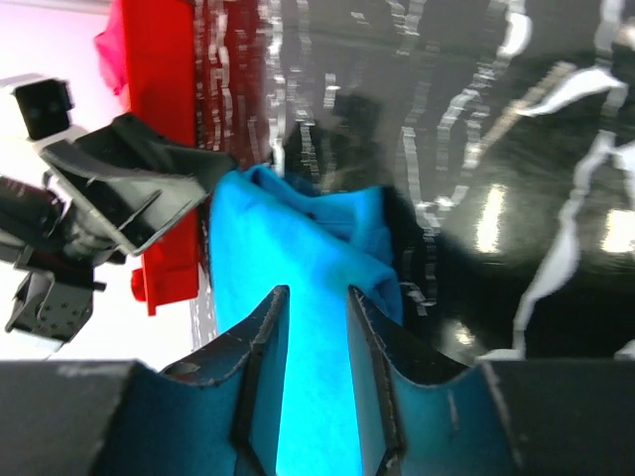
Less than 10 cm between the lens and the cloth at (317, 398)?
(A) No (B) Yes
Answer:
A
Less than 20 cm between the lens and pixel (55, 79)?
(A) No (B) Yes
Answer:
A
Less than 20 cm between the lens and pixel (361, 72)?
(A) No (B) Yes
Answer:
B
Less than 60 cm between the lens and pixel (128, 29)?
(A) No (B) Yes
Answer:
B
Less than 20 cm between the lens and pixel (548, 280)?
(A) No (B) Yes
Answer:
B
Less than 51 cm between the lens and pixel (246, 76)?
(A) No (B) Yes
Answer:
B
Could you tell me how far apart pixel (548, 280) and the cloth at (317, 398) really are?
(A) 4.6 cm (B) 12.5 cm (C) 7.5 cm
Answer:
B
How far off is pixel (328, 234) from whoever took this picture?
(A) 24.0 cm (B) 16.7 cm
Answer:
B
